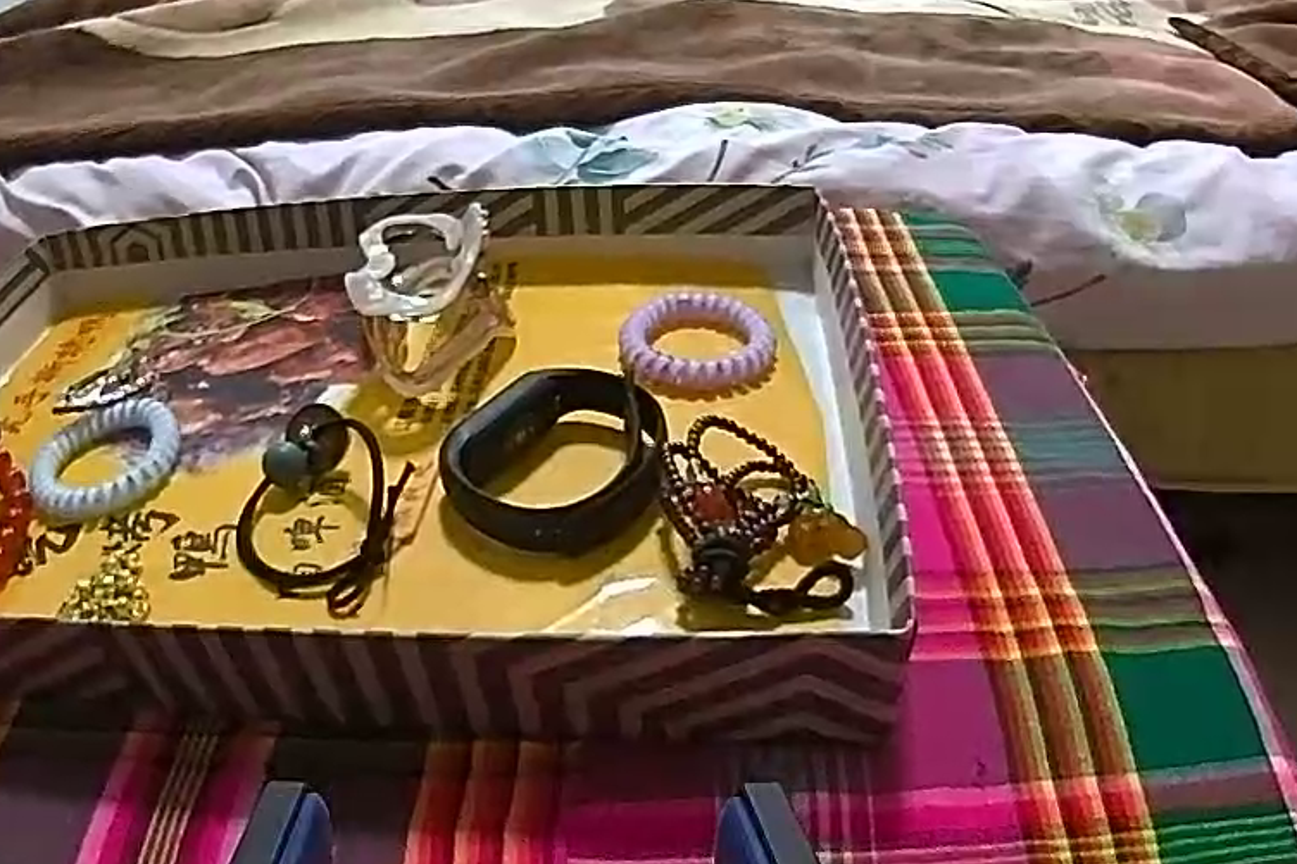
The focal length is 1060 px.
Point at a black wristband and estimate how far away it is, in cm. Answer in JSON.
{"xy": [526, 413], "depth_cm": 29.5}
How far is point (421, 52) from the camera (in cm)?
84.1
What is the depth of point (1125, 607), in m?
0.238
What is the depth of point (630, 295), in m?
0.375
